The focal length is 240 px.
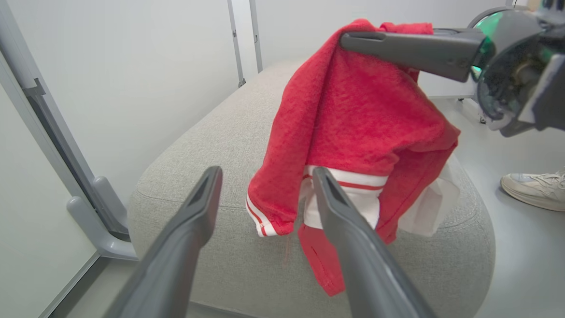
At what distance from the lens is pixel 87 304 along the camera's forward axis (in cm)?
54.9

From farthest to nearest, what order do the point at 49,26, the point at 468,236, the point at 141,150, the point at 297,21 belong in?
the point at 297,21 > the point at 141,150 > the point at 49,26 > the point at 468,236

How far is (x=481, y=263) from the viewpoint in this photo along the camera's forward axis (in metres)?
0.268

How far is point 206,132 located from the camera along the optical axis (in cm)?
48.0

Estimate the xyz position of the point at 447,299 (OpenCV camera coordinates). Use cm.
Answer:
(19.5, 16.5, 27.5)

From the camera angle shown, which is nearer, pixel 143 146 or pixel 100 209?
pixel 100 209

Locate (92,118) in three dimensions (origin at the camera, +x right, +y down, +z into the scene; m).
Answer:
(-0.480, -0.103, 0.566)

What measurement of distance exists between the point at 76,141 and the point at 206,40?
753 millimetres

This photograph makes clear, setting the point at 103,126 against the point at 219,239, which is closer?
the point at 219,239

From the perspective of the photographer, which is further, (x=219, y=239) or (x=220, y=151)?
(x=220, y=151)

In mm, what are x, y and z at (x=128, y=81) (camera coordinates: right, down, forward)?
(-451, -227, 664)

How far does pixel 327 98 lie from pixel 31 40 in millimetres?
616

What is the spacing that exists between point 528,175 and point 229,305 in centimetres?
96.2

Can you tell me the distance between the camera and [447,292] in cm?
27.2

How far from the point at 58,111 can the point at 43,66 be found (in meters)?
0.095

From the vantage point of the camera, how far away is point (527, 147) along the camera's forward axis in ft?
3.151

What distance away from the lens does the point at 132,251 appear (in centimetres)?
59.6

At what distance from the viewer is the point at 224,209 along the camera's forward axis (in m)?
0.326

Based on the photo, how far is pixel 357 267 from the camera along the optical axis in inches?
2.49

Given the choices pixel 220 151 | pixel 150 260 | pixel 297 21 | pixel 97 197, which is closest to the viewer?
pixel 150 260

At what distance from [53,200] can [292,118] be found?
0.605m

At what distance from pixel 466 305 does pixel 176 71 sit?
1.004 metres

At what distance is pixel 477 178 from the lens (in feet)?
2.653
